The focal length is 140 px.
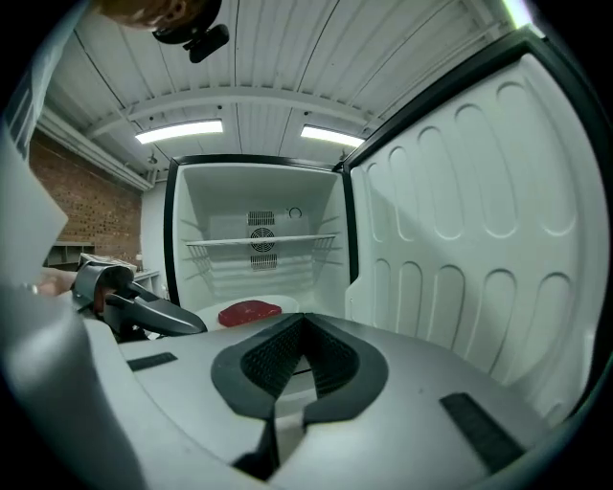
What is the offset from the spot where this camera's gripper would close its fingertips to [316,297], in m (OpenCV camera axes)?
(0.048, 0.144, 0.404)

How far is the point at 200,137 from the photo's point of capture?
177.7 cm

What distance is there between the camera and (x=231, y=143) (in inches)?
83.83

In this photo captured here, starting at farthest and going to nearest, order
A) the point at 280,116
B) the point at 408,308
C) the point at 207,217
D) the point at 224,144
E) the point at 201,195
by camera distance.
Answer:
the point at 224,144 → the point at 280,116 → the point at 207,217 → the point at 201,195 → the point at 408,308

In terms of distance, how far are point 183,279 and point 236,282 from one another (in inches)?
8.75

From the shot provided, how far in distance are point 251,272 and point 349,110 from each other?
91.79 inches

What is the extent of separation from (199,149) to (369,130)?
3082 mm

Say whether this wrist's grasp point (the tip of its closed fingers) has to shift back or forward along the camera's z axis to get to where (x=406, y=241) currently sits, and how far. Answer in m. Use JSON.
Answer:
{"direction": "forward", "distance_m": 0.085}

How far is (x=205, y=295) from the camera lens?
1.101 feet

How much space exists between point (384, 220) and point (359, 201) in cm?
7.3

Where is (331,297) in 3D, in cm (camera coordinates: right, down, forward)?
(7.9, 16.1, 41.5)

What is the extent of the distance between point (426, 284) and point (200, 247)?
480 mm

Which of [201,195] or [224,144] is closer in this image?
[201,195]

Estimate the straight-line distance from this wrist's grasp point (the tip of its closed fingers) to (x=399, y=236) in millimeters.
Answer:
193

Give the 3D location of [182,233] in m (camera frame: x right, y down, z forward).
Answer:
(-0.250, -0.019, 0.244)

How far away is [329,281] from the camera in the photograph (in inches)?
16.85

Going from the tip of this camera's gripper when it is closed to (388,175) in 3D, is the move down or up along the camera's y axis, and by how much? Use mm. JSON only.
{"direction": "up", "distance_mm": 166}

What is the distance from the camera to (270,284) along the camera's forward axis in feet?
1.60

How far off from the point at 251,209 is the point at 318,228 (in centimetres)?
23.5

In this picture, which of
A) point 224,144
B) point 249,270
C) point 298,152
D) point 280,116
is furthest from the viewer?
point 298,152

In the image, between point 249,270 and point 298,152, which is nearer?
point 249,270

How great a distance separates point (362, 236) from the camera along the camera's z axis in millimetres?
279

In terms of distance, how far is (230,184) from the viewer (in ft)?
1.05

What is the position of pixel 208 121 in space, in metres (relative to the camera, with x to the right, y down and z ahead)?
(-1.132, -1.432, 1.202)

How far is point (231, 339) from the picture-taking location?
60 mm

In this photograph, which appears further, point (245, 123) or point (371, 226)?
point (245, 123)

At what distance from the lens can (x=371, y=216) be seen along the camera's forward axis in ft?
0.85
